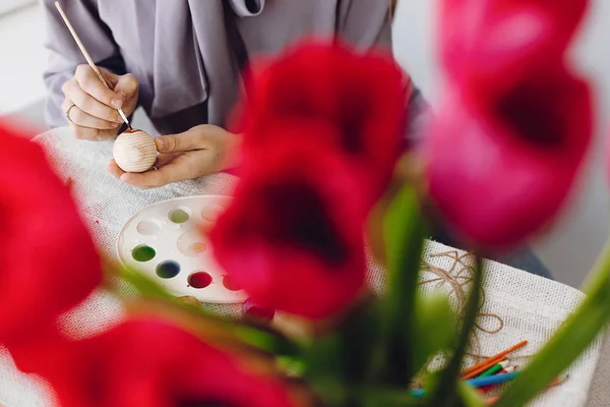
For this photo, is the blue pencil seen at (x=476, y=383) or point (x=355, y=66) closer to the camera?
[A] the blue pencil seen at (x=476, y=383)
[B] point (x=355, y=66)
[B]
Of the plastic paint palette and point (x=176, y=78), which lies nearer to the camera?
[A] point (x=176, y=78)
[B] the plastic paint palette
[B]
Give me the depth of point (x=181, y=72).
[A] 0.44 m
[B] 0.77 m
[C] 1.37 m
[C]
Estimate depth: point (x=143, y=62).
[A] 0.72 m
[B] 1.41 m
[B]
